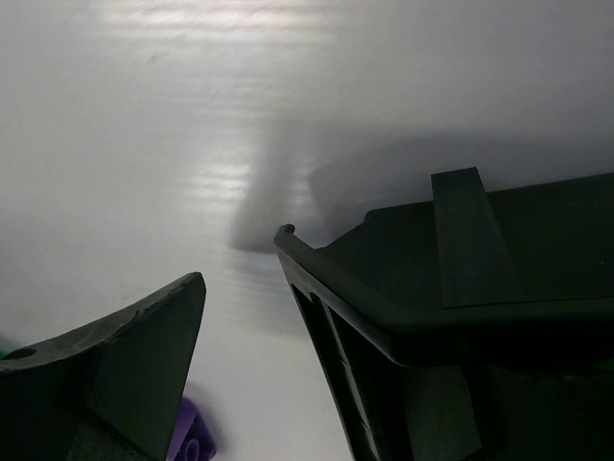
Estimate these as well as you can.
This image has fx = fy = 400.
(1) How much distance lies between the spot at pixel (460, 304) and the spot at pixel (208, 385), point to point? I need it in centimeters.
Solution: 16.9 cm
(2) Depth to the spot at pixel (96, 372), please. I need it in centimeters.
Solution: 7.4 cm
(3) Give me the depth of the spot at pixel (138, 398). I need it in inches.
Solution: 3.6 in
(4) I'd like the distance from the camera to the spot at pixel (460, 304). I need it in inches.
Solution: 3.0 in
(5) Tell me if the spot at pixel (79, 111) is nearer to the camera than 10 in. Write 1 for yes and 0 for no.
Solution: 1
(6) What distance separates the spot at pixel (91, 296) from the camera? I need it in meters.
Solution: 0.192 m
